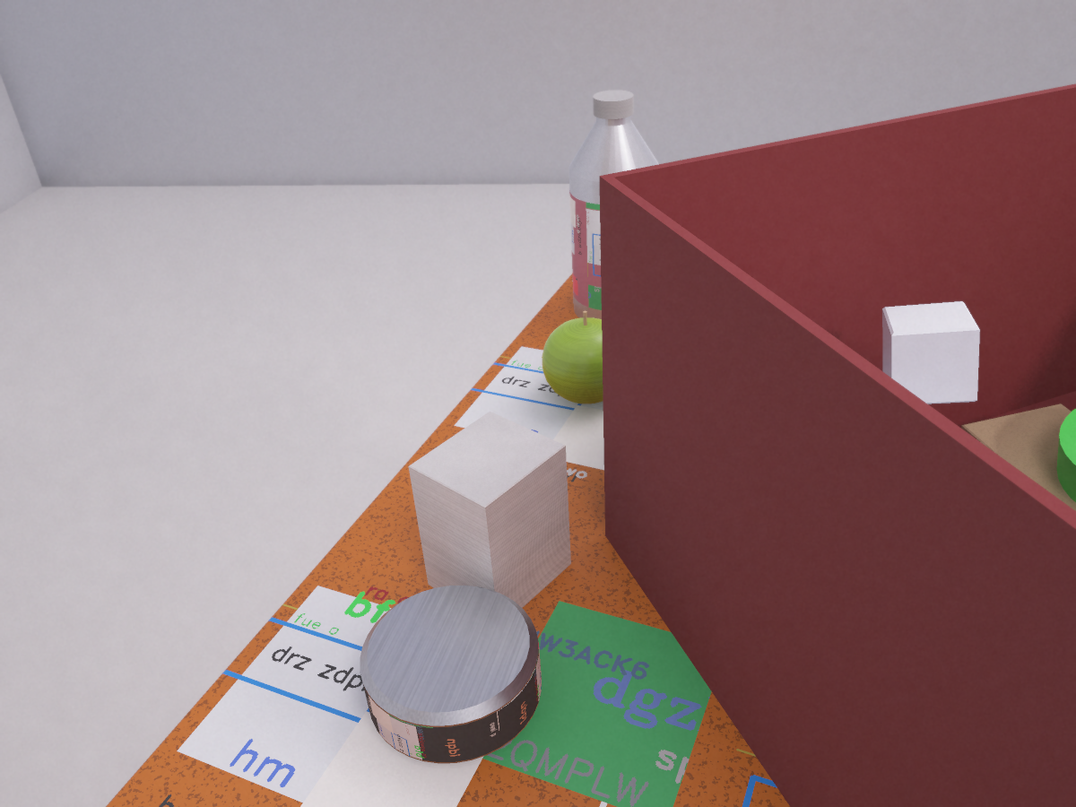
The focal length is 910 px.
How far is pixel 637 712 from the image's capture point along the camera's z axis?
0.437 metres

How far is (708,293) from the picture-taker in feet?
1.141

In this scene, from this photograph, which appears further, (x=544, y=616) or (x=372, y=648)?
(x=544, y=616)

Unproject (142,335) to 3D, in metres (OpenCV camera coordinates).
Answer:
(-1.094, -0.187, 2.524)

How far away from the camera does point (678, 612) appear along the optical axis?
1.509 feet

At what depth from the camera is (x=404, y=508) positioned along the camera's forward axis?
571 mm

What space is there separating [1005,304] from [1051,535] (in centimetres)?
38.9

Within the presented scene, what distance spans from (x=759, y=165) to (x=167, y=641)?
4.822 ft

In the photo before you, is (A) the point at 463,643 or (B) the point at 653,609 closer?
(A) the point at 463,643

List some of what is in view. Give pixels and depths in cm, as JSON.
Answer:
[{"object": "cube", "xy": [932, 351], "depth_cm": 43.7}]

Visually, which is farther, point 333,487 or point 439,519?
point 333,487

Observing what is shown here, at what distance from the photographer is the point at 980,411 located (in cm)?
60.4

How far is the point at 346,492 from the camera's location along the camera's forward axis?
1903 millimetres

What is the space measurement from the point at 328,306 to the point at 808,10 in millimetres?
1770

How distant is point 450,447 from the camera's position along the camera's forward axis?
47.8 cm

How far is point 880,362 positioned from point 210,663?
1336 millimetres

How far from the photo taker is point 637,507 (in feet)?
1.569

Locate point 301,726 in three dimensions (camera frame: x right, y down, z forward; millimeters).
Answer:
(-114, 156, 440)
